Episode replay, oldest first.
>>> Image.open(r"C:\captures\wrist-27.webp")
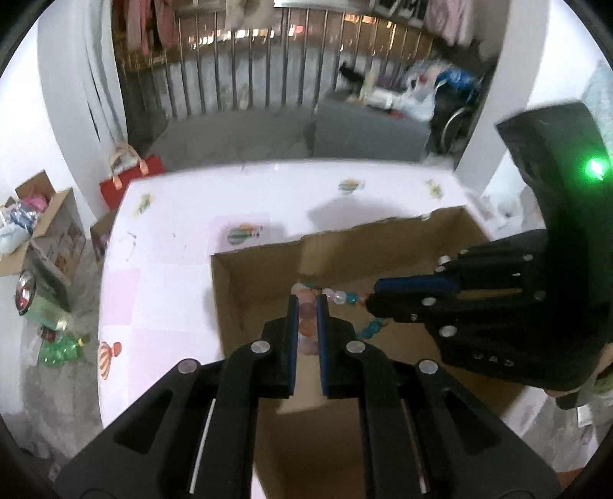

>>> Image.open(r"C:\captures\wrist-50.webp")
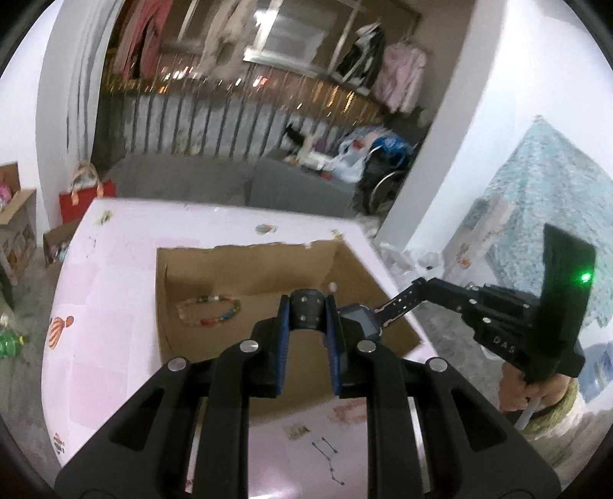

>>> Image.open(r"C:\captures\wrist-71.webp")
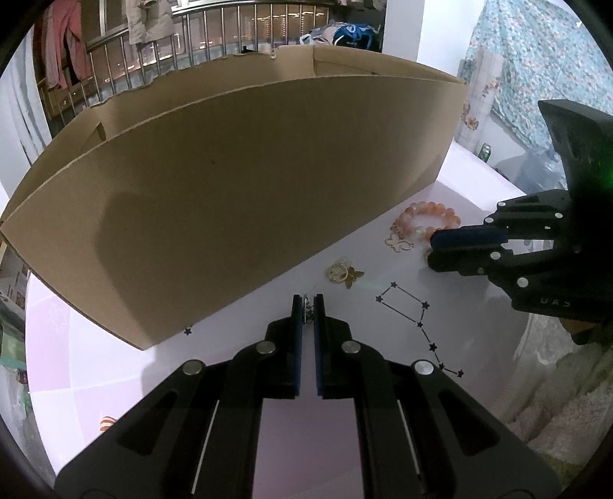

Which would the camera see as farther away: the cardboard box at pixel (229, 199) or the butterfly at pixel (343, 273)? The butterfly lies farther out.
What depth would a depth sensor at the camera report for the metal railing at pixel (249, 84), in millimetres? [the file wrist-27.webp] It's 1681 mm away.
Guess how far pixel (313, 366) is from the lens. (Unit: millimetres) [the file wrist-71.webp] Pixel (313, 366) sits about 114 mm away.
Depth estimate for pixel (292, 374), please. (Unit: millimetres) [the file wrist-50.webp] Roughly 306 mm from the viewpoint.
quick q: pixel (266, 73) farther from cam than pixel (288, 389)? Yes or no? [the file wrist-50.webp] yes
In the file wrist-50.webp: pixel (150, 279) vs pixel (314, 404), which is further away Pixel (150, 279), by depth.
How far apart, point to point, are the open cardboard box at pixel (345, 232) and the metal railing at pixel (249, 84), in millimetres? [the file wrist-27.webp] I get 2091 mm.
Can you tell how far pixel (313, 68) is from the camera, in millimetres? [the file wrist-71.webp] Roughly 265 mm from the viewpoint.
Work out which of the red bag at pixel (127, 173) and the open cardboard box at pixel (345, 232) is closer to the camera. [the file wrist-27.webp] That would be the open cardboard box.
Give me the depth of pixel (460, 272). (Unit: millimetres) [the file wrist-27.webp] It's roughly 124 mm from the lens.
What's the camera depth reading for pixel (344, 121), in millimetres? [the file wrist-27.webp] 1020 mm or so.
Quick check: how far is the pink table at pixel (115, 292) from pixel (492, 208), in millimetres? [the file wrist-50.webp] The distance is about 1788 mm.
